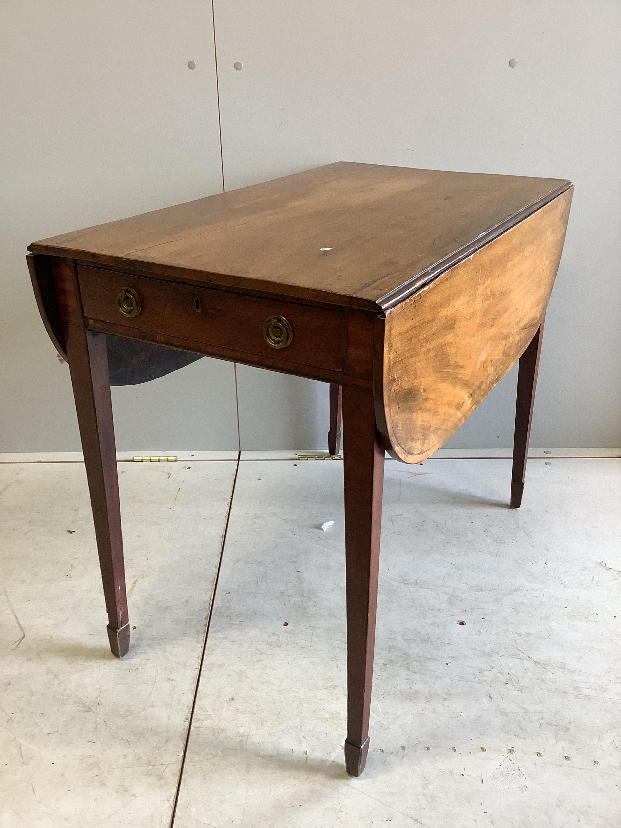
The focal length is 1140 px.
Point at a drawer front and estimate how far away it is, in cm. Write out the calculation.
Pixel: (214, 317)
Edge pixels: (80, 290), (341, 344)
Span in the image = √((341 - 80)² + (344 - 290)²) = 267 px
Actual span ≈ 44.4 cm
Distance = focal length · actual span / span in the image = 1140 · 44.4 / 267 = 189.6 cm
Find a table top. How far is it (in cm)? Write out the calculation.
Pixel: (318, 232)
Edge pixels: (28, 248), (566, 186)
Span in the image = √((566 - 28)² + (248 - 186)²) = 542 px
Actual span ≈ 98.1 cm
Distance = focal length · actual span / span in the image = 1140 · 98.1 / 542 = 206.3 cm
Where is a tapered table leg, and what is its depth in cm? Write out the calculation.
Pixel: (359, 563)
Edge pixels: (359, 775), (363, 391)
Span in the image = √((363 - 359)² + (775 - 391)²) = 384 px
Actual span ≈ 64.0 cm
Distance = focal length · actual span / span in the image = 1140 · 64.0 / 384 = 190.0 cm
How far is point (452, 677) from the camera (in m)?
2.27
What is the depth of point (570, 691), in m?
2.23
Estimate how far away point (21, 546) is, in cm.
274.5
